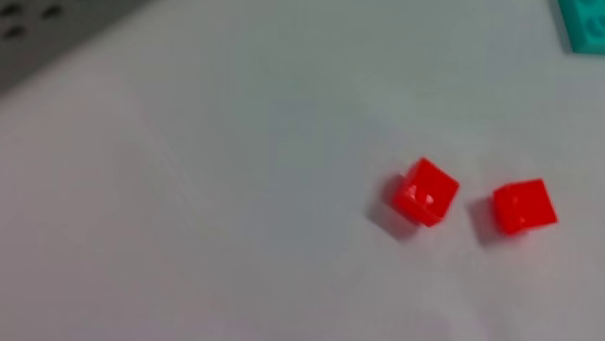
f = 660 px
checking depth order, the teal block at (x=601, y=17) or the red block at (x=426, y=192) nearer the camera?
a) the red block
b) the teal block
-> a) the red block
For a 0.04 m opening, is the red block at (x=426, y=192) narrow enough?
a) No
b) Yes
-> b) Yes
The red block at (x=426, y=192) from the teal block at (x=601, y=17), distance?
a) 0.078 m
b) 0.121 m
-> b) 0.121 m
